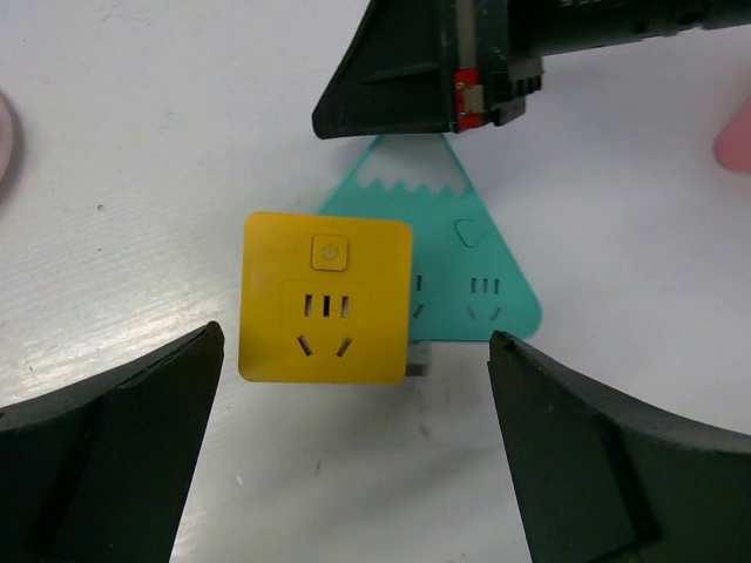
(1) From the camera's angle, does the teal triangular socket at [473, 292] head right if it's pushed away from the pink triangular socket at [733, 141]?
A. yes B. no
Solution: B.
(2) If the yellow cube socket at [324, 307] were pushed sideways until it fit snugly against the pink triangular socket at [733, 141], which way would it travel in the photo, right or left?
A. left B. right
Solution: B.
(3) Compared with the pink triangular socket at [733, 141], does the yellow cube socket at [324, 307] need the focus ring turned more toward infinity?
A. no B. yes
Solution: A.
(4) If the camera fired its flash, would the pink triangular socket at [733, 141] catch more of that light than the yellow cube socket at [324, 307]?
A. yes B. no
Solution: B.
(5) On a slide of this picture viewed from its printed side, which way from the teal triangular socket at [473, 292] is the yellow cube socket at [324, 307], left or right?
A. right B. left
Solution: B.
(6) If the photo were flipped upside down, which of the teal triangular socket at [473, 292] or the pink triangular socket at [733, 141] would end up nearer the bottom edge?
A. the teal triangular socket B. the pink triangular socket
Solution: B.
